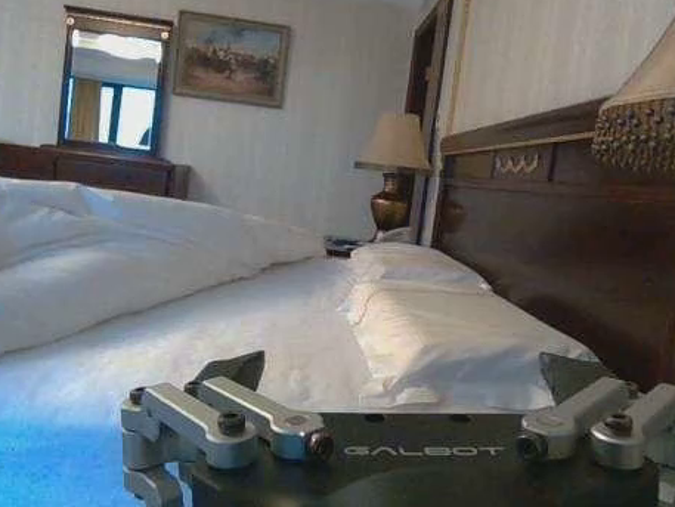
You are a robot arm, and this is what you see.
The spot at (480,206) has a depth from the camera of 2.1 m.
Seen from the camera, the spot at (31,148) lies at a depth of 3.8 m.
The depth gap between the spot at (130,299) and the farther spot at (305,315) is 0.2 m.
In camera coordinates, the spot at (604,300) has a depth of 1.2 m.
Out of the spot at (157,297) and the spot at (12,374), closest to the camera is the spot at (12,374).
